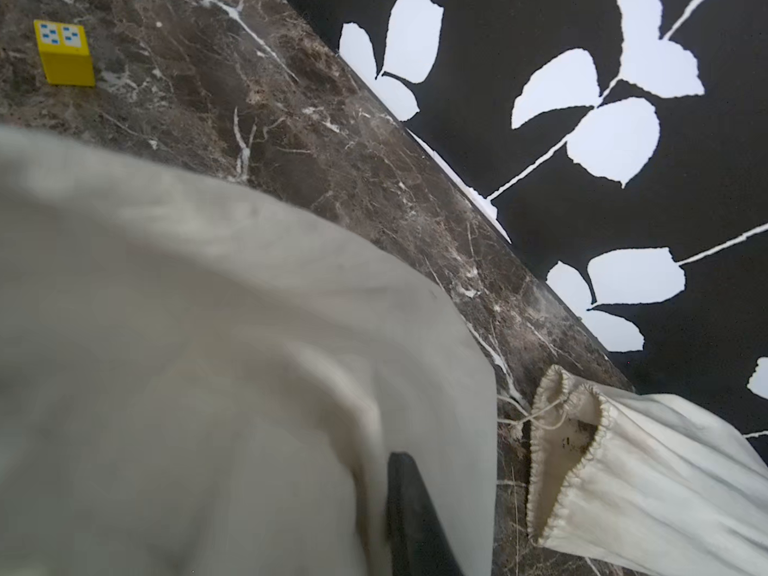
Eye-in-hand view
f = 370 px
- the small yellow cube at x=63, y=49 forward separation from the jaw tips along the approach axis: 9.1 inches
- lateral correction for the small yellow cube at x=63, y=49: left: 8.6 inches
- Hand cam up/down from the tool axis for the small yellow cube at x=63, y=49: up
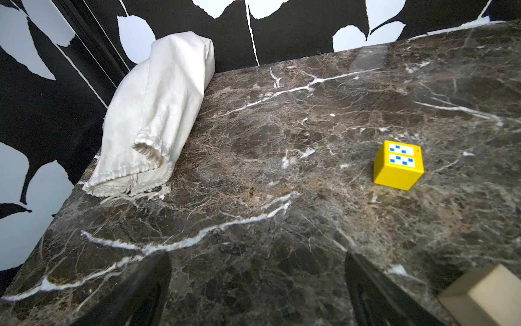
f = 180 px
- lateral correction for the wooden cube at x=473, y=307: right: 4.6 inches
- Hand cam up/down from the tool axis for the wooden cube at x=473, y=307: down
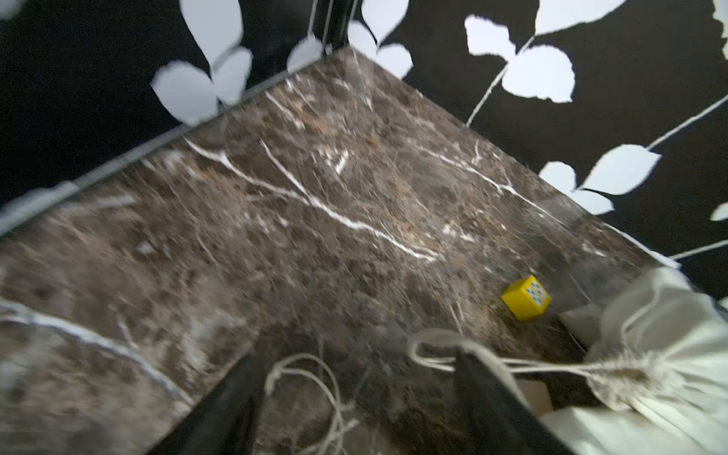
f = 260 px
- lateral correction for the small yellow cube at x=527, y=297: right: 6.8 inches
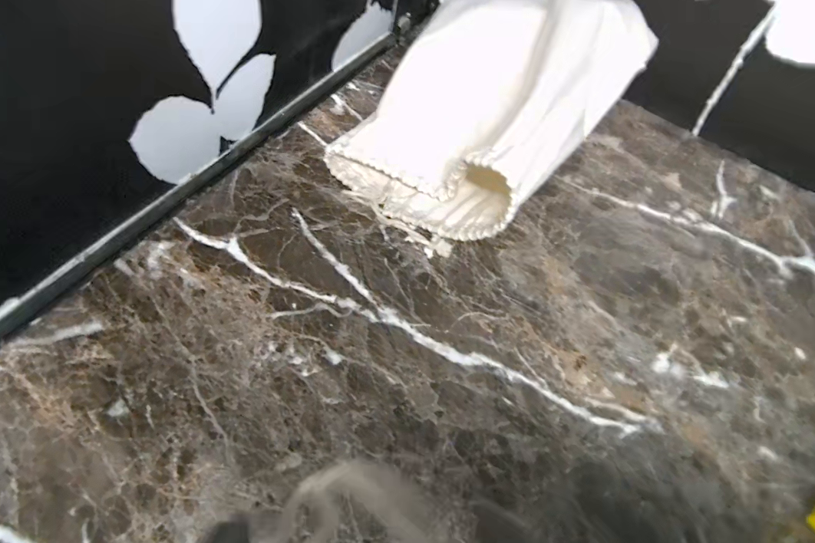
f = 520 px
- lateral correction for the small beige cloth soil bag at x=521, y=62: right: 3.9 inches
